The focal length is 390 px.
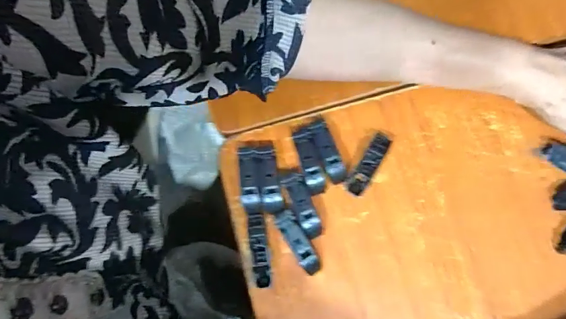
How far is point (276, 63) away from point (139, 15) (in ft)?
0.326

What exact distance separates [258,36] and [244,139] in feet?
0.322

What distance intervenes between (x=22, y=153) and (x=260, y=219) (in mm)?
171

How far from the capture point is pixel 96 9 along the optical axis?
20.4 cm

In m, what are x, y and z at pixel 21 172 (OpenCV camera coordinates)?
(-0.151, 0.007, 0.228)

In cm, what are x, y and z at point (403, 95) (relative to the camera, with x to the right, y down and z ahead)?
(10.7, -5.7, 33.9)

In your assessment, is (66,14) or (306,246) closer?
(66,14)

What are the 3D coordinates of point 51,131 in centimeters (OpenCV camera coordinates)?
(-14.8, -1.8, 25.1)

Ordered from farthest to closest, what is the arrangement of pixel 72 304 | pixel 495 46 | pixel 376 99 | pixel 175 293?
pixel 175 293 > pixel 376 99 > pixel 495 46 > pixel 72 304

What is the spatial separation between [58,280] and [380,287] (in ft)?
0.754

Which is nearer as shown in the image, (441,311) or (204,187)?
(441,311)

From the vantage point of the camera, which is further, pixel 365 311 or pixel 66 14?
pixel 365 311

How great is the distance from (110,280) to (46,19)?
19.3 cm

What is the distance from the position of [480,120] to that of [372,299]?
0.179 meters

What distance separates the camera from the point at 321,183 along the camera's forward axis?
322mm

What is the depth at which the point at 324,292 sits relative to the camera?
31.1 centimetres

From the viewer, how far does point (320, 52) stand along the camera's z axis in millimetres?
290

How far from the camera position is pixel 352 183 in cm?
32.0

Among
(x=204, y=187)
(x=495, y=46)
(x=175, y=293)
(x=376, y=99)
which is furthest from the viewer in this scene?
(x=204, y=187)

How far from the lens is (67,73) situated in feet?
0.715

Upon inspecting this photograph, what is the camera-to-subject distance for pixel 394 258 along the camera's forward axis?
31.5 centimetres

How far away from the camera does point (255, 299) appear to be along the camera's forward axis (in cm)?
31.4

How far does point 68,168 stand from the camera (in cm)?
26.6
